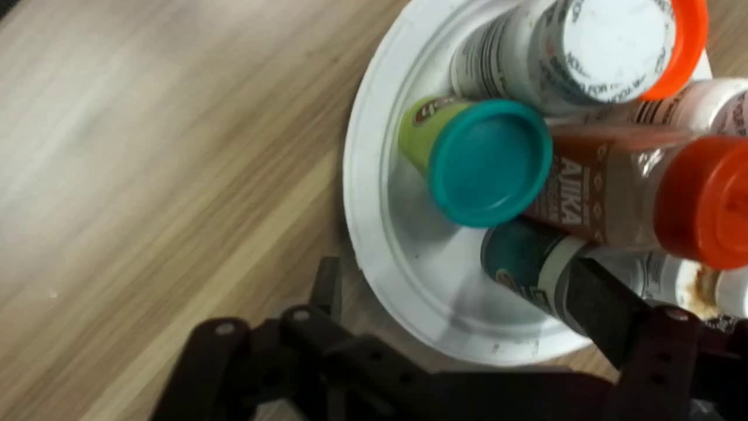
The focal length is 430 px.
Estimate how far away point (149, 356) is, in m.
0.20
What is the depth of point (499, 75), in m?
0.16
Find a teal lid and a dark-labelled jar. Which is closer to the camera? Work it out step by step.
Teal lid: at (491, 164), depth ≈ 16.4 cm
Dark-labelled jar: at (526, 261), depth ≈ 20.5 cm
Depths: 16.4 < 20.5
Closer to the camera: teal lid
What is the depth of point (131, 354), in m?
0.19
